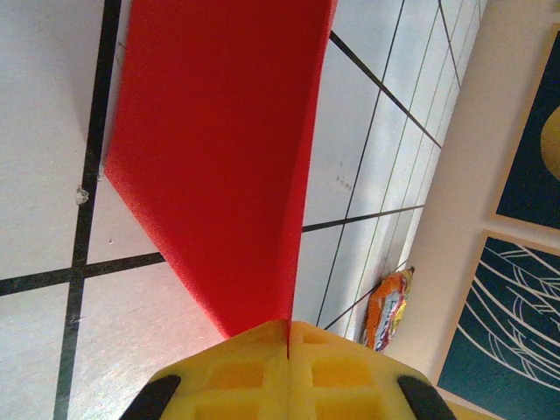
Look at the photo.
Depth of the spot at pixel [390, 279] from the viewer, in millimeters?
445 millimeters

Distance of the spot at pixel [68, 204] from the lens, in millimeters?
83 millimeters

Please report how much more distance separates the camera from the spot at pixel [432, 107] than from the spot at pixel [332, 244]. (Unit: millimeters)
166 millimeters

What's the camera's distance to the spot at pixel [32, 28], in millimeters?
67 millimeters

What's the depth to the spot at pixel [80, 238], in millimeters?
88 millimeters

